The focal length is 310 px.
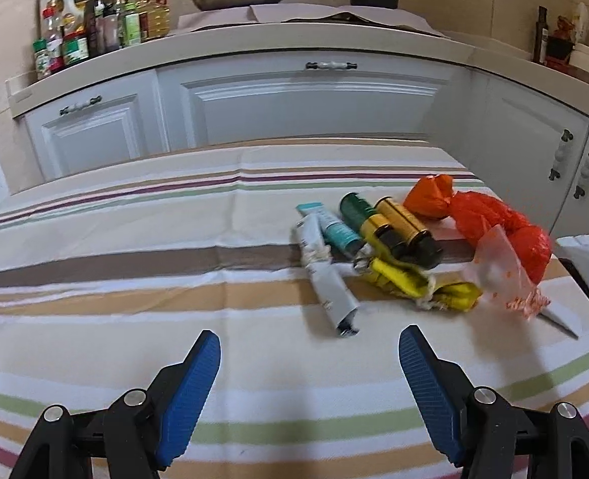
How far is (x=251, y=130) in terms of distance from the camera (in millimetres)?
703

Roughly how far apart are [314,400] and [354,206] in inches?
6.14

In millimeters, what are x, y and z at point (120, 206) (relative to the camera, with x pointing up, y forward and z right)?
(39, 301, -191)

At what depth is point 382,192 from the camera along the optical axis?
305mm

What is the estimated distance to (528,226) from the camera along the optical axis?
0.187m

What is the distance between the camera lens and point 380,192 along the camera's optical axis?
305 mm

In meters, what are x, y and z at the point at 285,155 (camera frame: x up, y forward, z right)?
(0.107, 0.382, -0.012)

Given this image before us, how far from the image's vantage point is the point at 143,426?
64 millimetres

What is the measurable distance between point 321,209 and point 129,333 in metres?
0.187

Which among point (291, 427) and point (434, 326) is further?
point (434, 326)

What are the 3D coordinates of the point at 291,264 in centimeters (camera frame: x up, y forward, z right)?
(-1.8, 22.1, -0.2)

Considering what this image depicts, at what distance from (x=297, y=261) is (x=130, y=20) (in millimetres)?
902

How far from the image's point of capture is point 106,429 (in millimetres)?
57

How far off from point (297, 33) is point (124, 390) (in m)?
0.681

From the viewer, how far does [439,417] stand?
7.1cm

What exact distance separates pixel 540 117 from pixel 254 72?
64.7cm

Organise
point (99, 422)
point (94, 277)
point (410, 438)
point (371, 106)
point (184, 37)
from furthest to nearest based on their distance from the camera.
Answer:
1. point (371, 106)
2. point (184, 37)
3. point (94, 277)
4. point (410, 438)
5. point (99, 422)

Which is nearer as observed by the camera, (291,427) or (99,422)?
(99,422)

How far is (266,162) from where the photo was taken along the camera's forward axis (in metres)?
0.364

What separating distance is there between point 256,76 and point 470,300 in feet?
2.089

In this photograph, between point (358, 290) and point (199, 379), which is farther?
point (358, 290)

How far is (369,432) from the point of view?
0.125m

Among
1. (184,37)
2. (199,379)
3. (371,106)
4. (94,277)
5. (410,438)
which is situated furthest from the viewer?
(371,106)
